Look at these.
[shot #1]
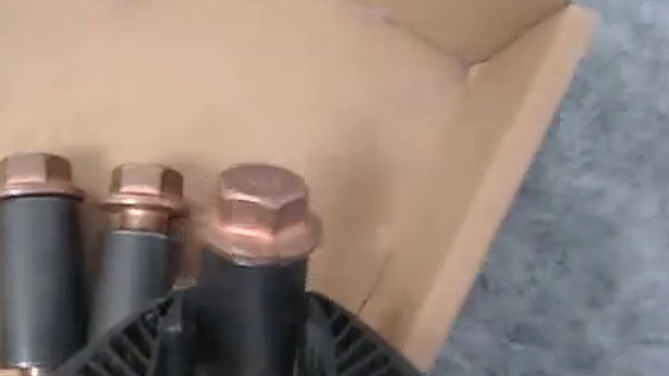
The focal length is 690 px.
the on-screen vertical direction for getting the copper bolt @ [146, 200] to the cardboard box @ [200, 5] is up
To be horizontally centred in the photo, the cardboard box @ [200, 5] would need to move right.
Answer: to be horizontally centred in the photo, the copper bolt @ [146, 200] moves right.
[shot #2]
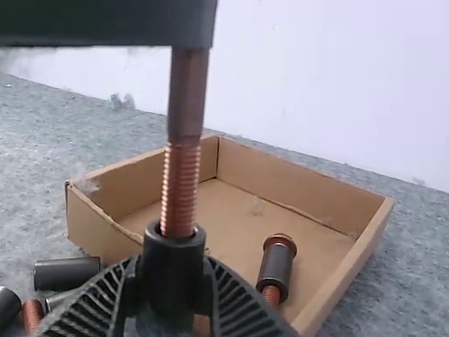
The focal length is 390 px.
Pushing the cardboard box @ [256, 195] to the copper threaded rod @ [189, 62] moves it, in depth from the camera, closer
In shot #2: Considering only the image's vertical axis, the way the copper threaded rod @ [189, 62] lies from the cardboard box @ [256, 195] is up.
